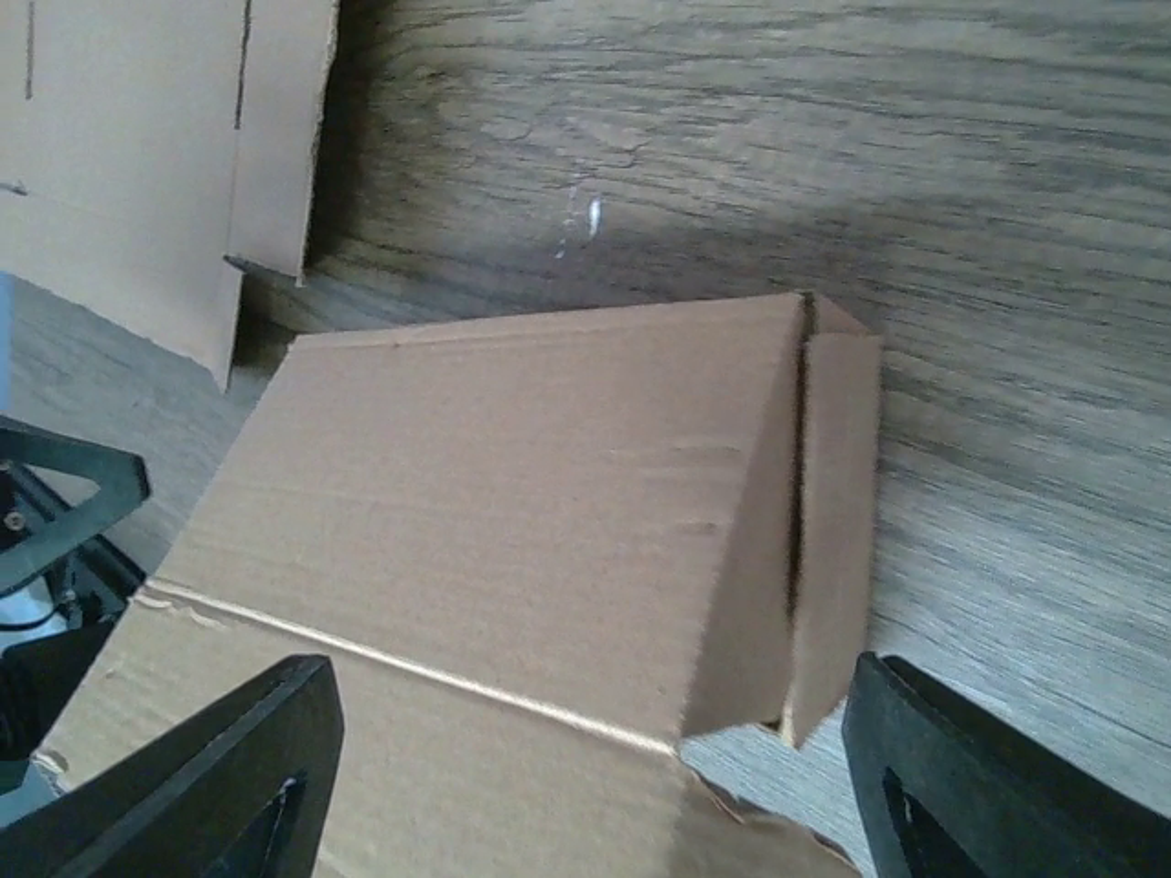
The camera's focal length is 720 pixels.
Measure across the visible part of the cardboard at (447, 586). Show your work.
True size ≈ 19.6 cm
Opposite edges: (147, 586), (868, 586)
Size in the image = 868 − 147 = 721 px
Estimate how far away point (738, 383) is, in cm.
13.9
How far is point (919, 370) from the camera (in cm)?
18.2
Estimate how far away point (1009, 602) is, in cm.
17.4
